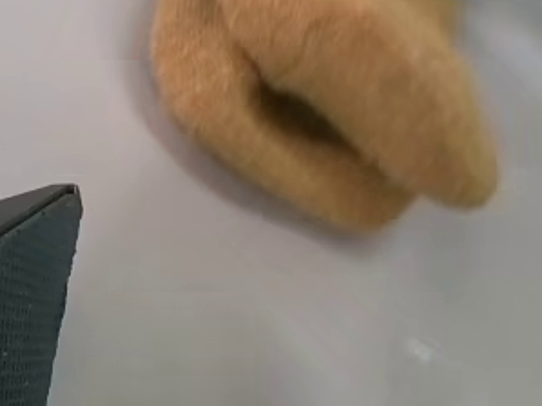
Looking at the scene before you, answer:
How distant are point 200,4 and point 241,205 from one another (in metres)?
0.04

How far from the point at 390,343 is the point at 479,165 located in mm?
38

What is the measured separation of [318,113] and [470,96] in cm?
3.1

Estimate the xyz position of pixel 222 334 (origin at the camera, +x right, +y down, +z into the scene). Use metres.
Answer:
(-0.008, 0.022, 0.121)

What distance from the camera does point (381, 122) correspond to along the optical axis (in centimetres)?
13.6

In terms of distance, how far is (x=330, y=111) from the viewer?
0.14 metres

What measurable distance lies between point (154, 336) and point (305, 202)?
44 millimetres

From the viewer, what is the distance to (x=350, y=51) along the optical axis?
0.13 metres

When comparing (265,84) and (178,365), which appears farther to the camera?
(265,84)

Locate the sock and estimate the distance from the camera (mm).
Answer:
(310, 57), 134 mm

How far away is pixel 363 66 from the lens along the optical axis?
13.2cm

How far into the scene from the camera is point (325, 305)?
0.14m

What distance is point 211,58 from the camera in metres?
0.14

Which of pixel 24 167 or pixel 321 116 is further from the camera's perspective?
pixel 321 116

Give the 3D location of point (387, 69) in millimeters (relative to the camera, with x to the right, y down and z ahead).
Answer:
(21, -25, 131)

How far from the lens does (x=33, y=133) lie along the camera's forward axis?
119 millimetres

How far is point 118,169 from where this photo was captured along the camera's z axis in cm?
12.5

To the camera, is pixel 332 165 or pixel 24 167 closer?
pixel 24 167
